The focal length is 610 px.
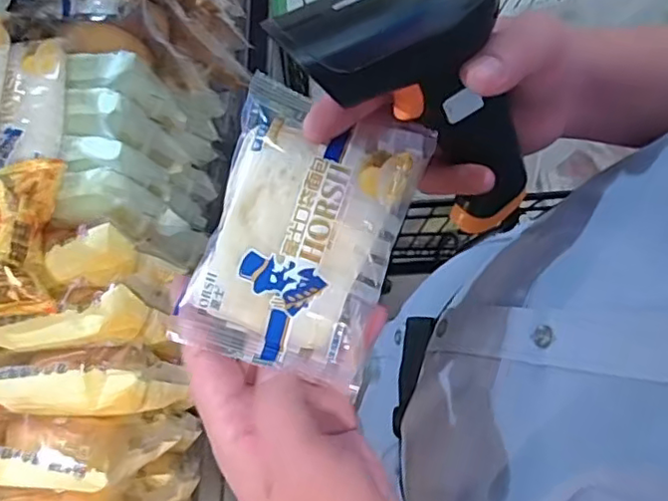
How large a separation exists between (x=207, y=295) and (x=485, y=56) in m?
0.159

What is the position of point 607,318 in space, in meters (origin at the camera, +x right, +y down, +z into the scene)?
(0.123, 0.031, 0.276)

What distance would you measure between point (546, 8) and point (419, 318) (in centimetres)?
74.3

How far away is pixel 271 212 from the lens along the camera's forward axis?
0.922ft

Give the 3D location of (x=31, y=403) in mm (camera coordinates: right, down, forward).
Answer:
(-187, 95, 380)

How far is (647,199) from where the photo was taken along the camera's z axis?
309 millimetres

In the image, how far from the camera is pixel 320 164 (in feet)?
0.916

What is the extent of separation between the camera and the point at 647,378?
0.814 ft

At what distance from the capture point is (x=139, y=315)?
16.00 inches

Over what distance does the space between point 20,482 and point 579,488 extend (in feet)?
1.019

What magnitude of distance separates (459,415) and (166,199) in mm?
286

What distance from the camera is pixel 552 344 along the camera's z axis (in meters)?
0.296

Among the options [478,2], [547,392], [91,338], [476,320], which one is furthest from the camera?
[91,338]

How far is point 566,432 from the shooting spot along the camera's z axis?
0.890 ft

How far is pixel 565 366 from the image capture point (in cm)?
28.5

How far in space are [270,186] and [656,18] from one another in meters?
0.898

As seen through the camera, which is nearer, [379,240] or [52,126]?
[379,240]

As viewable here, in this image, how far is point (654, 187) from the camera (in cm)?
31.1

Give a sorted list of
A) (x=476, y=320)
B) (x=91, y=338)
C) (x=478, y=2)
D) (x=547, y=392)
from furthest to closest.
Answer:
(x=91, y=338) → (x=476, y=320) → (x=547, y=392) → (x=478, y=2)

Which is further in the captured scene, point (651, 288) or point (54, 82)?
point (54, 82)

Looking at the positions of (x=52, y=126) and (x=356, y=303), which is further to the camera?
(x=52, y=126)

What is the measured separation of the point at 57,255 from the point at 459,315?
0.256 m

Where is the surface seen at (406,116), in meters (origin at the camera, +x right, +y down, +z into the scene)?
(0.034, -0.064, 0.291)
